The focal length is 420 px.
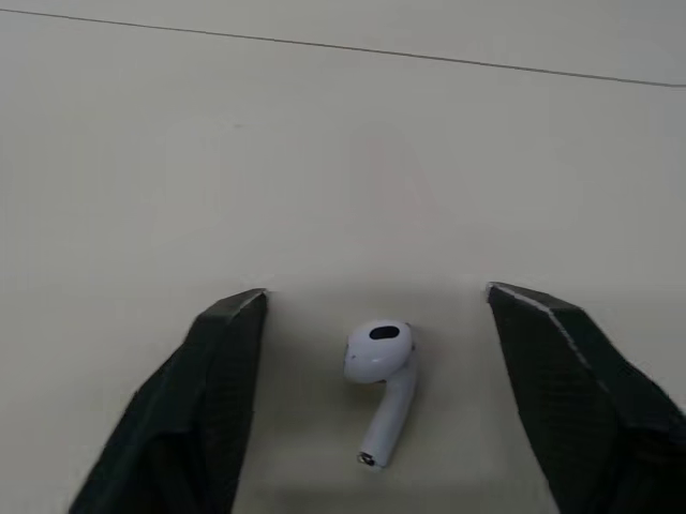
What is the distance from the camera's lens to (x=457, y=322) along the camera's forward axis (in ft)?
0.351

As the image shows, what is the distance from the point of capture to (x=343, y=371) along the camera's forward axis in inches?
3.90

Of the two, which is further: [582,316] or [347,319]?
[347,319]

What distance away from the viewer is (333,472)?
0.087 meters

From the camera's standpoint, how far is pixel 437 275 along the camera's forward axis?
0.112m

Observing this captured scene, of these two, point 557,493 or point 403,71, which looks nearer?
point 557,493

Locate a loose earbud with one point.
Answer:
[381, 359]

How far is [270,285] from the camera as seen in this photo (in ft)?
0.347

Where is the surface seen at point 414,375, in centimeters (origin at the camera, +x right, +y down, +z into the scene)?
(1.6, 2.7, 9.6)

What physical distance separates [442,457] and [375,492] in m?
0.016

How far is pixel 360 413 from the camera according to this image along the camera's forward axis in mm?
94

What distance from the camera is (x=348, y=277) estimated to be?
0.110 m

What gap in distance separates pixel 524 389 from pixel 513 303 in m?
0.017

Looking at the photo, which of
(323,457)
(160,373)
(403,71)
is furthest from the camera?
(403,71)

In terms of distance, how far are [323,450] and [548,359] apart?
0.163 feet

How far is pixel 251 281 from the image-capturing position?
0.346 ft

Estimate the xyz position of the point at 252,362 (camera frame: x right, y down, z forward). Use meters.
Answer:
(-0.020, 0.022, 0.087)

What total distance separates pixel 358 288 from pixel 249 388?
0.040 m
